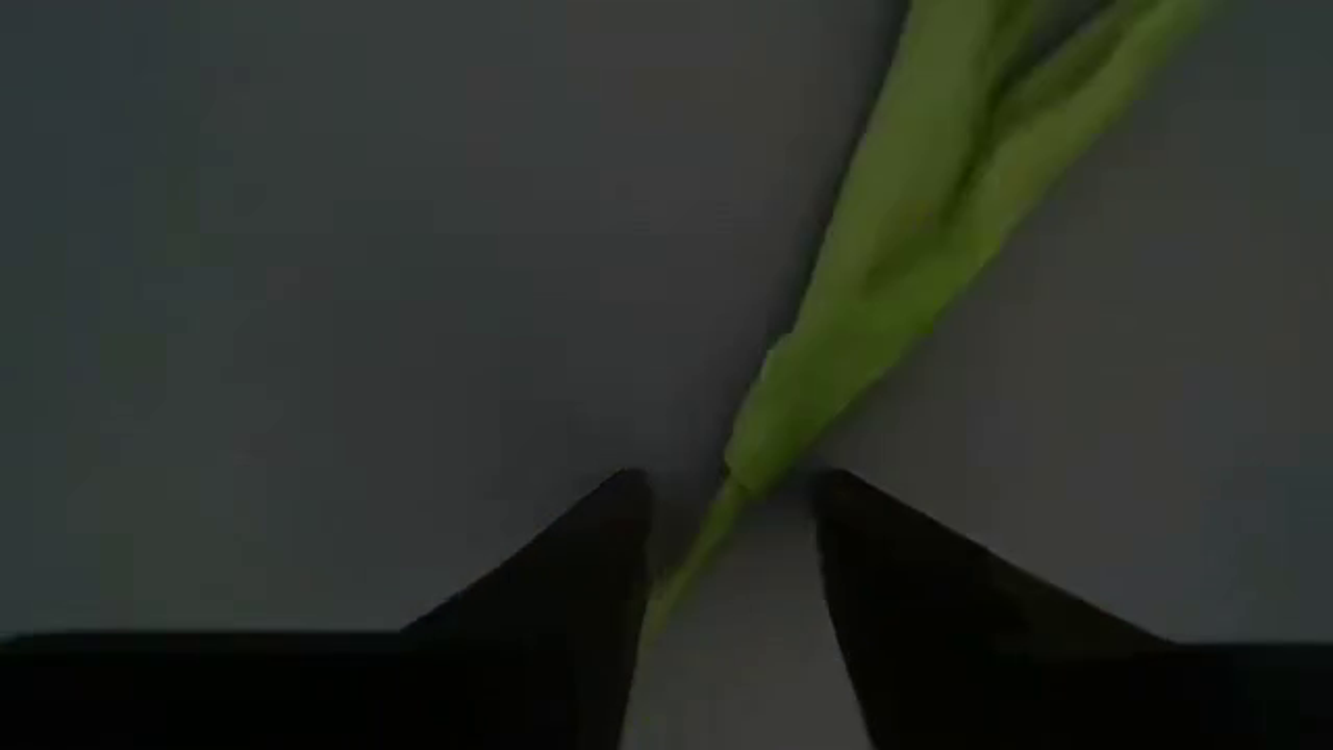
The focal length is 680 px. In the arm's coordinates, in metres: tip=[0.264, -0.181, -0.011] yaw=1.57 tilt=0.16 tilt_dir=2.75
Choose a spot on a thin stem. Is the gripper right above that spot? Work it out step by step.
Thin stem: pixel (709, 532)
Where the gripper would land: (738, 491)
Gap right in the picture ~ -0.004 m
Gap up in the picture ~ -0.007 m
Picture right, in the arm's axes = (cos(yaw), sin(yaw)) = (cos(1.57), sin(1.57)) = (0.001, 1.000)
Picture up, in the arm's axes = (-sin(yaw), cos(yaw)) = (-1.000, 0.001)
Move = gap right * picture right + gap up * picture up = -0.004 * (0.001, 1.000) + (-0.007) * (-1.000, 0.001) = (0.007, -0.004) m
Target = tip + move = (0.264, -0.181) + (0.007, -0.004) = (0.271, -0.185) m
Distance to move = sqrt(0.007**2 + (-0.004)**2) = 0.008 m
Lined up (within 0.02 m)? 0.008 < 0.02, so yes
